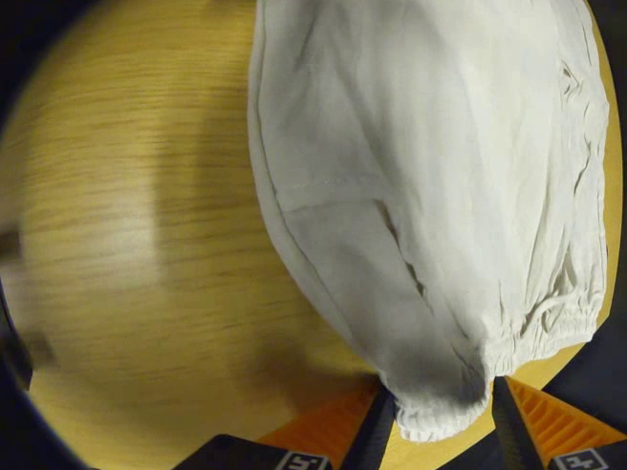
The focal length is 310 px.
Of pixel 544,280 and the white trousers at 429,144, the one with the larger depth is pixel 544,280.
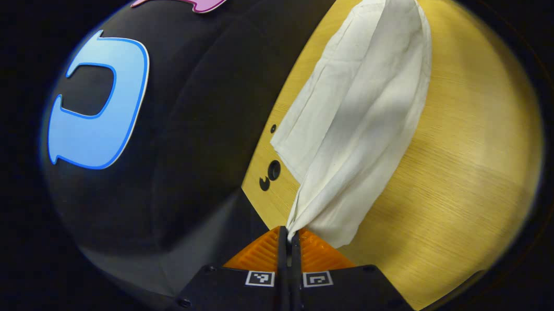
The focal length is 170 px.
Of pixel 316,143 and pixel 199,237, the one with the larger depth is pixel 199,237.
